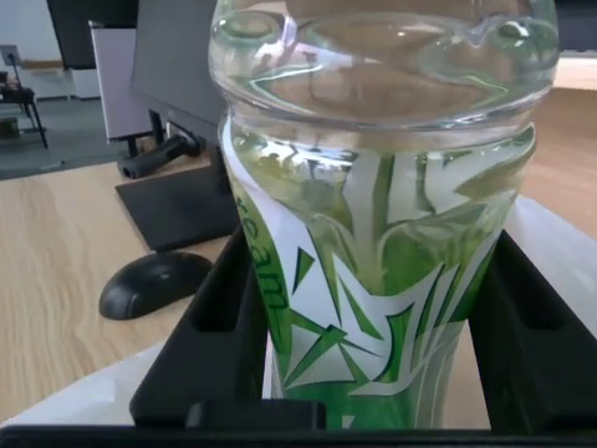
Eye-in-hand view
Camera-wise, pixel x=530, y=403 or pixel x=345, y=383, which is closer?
Pixel x=530, y=403
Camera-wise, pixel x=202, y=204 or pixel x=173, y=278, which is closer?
Pixel x=173, y=278
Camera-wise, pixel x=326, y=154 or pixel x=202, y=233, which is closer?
Pixel x=326, y=154
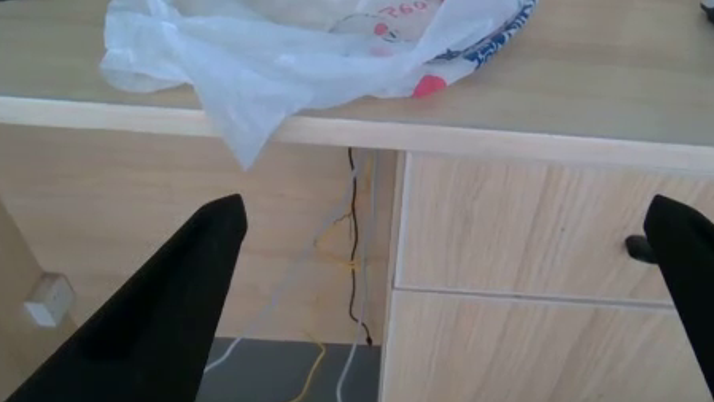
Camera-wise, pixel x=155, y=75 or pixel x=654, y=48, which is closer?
Pixel x=155, y=75
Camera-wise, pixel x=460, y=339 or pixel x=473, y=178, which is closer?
Pixel x=473, y=178
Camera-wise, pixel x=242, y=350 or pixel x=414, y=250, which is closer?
Pixel x=414, y=250
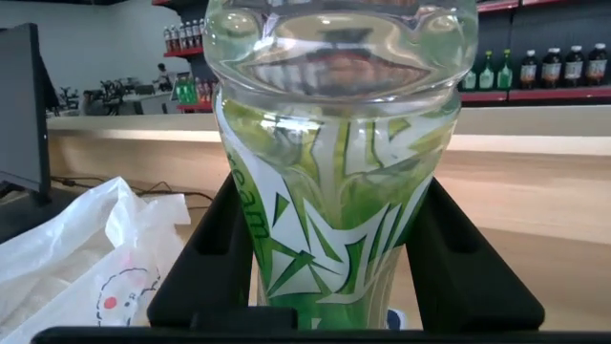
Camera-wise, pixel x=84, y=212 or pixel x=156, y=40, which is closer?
Pixel x=84, y=212
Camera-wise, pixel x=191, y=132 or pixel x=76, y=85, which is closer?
Pixel x=191, y=132
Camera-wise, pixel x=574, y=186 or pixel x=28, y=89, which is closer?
Pixel x=574, y=186
